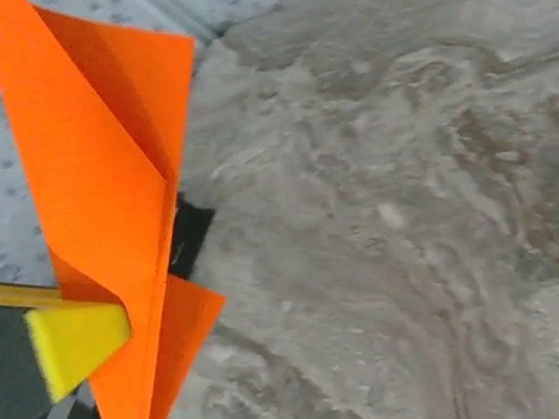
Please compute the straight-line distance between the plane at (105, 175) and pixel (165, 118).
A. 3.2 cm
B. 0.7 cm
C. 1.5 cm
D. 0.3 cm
A

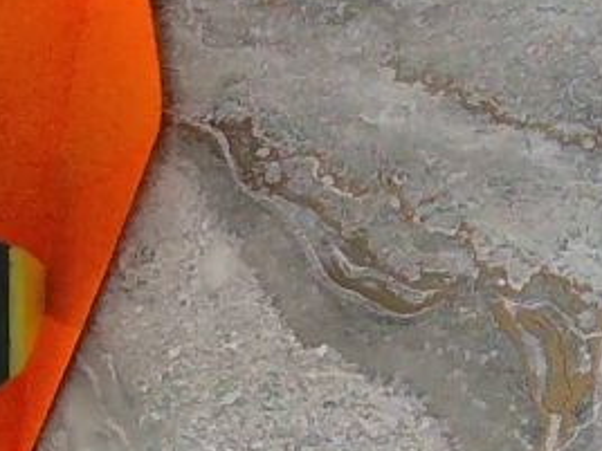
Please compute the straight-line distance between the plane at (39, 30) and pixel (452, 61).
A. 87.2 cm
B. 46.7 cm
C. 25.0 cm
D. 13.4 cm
D

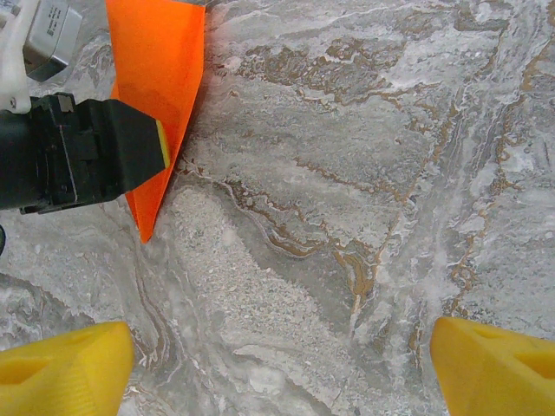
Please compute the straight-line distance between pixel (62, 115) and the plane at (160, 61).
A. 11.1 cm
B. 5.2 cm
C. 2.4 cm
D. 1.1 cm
A

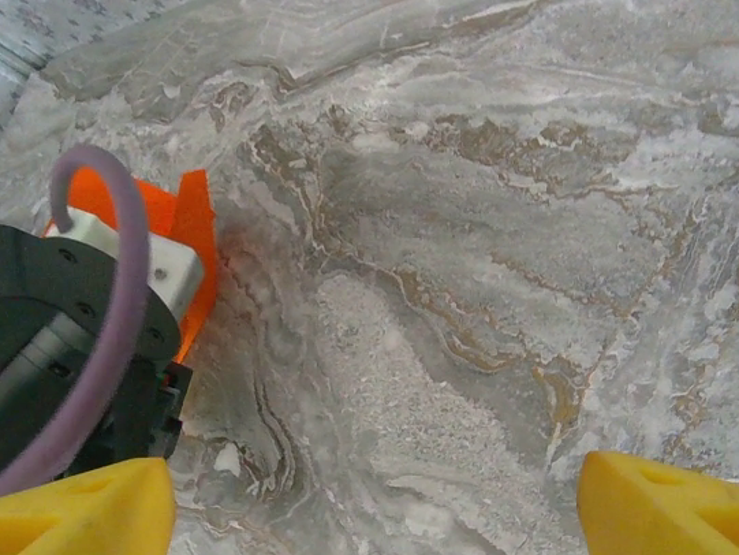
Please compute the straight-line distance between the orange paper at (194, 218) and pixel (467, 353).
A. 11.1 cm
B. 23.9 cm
B

